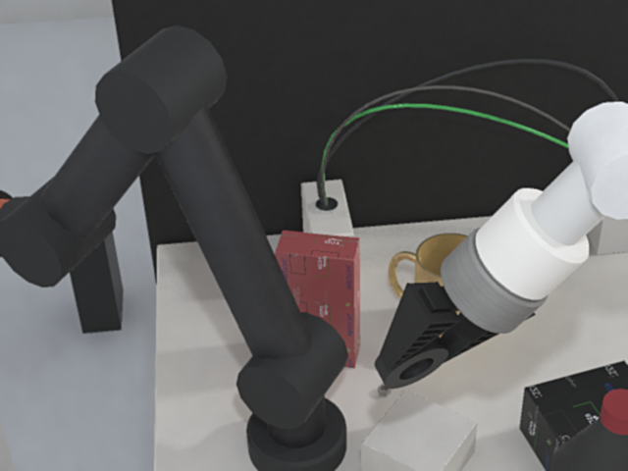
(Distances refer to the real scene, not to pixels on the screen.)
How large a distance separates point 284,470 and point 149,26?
20.45 inches

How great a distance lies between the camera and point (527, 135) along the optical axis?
142.8 cm

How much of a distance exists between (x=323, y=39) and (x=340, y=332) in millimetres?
342

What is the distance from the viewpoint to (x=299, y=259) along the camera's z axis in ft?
3.923

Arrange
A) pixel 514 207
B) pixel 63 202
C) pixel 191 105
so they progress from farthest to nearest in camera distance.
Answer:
1. pixel 63 202
2. pixel 191 105
3. pixel 514 207

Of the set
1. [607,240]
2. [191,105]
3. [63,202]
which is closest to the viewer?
[191,105]

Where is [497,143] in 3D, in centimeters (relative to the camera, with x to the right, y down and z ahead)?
(23.4, -11.7, 143.1)

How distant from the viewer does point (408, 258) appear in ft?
4.236

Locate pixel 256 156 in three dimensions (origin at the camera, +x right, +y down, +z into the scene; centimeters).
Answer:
(-7.2, -9.9, 140.6)

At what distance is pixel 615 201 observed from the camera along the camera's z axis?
0.778 metres

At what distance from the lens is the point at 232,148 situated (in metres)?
1.395

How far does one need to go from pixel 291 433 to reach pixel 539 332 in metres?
0.352

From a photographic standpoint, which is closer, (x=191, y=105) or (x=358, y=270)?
(x=191, y=105)

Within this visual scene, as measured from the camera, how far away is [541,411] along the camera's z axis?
113.9 centimetres

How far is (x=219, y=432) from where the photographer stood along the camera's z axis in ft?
3.990

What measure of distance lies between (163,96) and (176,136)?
4.7 centimetres

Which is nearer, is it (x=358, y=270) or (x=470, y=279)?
(x=470, y=279)

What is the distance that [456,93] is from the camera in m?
1.378

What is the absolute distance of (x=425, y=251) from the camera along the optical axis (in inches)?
50.95

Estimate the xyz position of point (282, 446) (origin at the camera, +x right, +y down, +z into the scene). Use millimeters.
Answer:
(-33, 216, 1152)

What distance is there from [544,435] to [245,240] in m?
0.375

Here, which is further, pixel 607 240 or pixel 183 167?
pixel 607 240

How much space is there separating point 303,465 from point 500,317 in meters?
0.368
